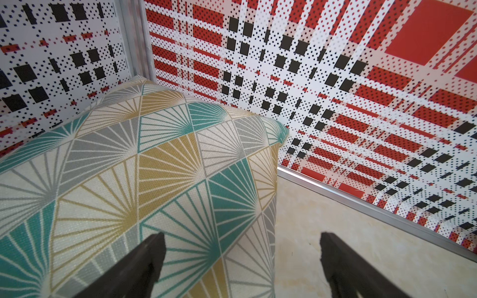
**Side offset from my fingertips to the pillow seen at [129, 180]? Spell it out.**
left: twelve centimetres

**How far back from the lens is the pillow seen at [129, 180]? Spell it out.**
seventeen centimetres

